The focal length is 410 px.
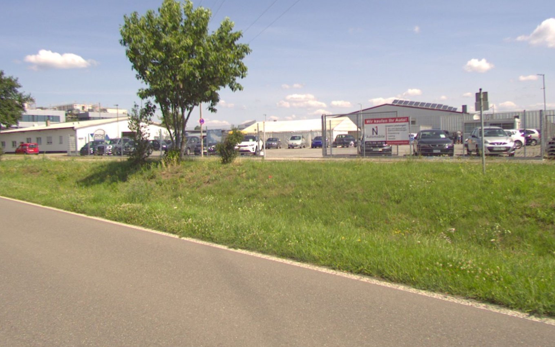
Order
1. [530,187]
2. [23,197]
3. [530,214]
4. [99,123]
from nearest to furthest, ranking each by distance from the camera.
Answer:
[530,214], [530,187], [23,197], [99,123]

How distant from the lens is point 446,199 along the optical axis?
7853 mm

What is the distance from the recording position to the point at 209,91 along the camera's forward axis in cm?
1567

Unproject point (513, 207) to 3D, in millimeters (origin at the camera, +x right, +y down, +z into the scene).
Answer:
(4054, 560, 7075)

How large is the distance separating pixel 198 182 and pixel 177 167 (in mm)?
2783

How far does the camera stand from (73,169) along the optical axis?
65.9 feet

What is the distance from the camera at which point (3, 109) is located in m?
60.2

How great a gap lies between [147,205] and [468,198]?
777cm

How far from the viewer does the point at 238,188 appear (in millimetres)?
11766

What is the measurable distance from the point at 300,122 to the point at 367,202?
50.3 metres

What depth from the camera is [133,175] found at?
52.9 feet

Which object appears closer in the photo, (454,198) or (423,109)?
(454,198)

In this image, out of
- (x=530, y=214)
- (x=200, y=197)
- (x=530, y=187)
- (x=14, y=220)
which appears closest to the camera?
(x=530, y=214)

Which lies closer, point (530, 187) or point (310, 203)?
point (530, 187)

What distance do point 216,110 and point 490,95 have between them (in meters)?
10.6

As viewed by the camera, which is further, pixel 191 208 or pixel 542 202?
pixel 191 208

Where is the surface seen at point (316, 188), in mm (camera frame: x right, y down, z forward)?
(951, 344, 9904)

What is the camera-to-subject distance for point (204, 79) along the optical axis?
14761 millimetres

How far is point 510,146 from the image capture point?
19488mm

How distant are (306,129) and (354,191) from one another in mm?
44793

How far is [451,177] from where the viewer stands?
353 inches

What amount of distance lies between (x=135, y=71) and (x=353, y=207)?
10.2 m

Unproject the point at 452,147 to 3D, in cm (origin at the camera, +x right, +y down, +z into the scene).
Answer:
(846, -123, 1978)
